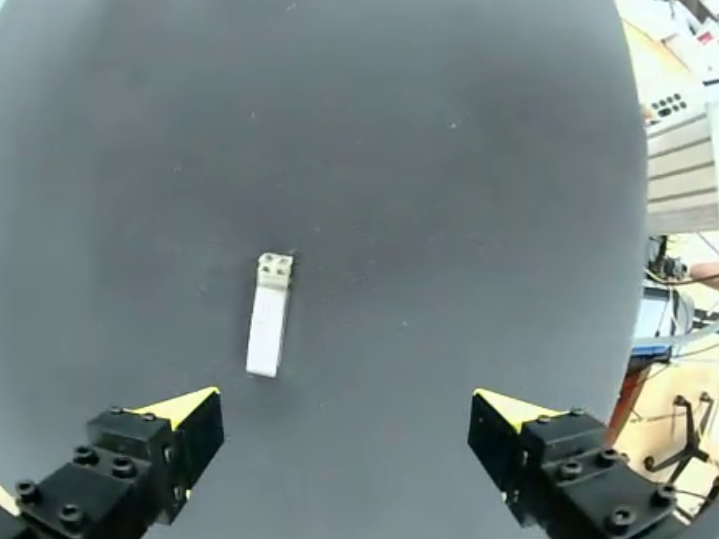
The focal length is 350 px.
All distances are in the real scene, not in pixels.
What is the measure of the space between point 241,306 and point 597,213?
0.205 meters

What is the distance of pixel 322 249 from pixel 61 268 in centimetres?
15.8

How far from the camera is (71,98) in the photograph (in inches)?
5.75

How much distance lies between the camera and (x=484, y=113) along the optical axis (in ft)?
0.535

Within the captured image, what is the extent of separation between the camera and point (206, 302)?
0.153m

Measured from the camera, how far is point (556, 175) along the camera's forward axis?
0.166 m

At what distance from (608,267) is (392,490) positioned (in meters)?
0.178

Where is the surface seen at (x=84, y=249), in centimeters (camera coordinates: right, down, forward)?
(-15.4, -1.1, 14.8)

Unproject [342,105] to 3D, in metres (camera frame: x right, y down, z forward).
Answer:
(-0.008, -0.082, 0.158)

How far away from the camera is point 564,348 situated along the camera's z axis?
16.5 cm

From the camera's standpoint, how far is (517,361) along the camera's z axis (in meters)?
0.162

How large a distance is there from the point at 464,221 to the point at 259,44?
0.482ft

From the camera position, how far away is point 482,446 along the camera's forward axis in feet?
0.308

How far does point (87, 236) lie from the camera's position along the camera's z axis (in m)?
0.148

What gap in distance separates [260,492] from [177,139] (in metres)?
0.194

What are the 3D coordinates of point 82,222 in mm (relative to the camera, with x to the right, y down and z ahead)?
(-157, -27, 147)

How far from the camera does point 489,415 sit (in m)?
0.093

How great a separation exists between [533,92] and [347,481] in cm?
24.2
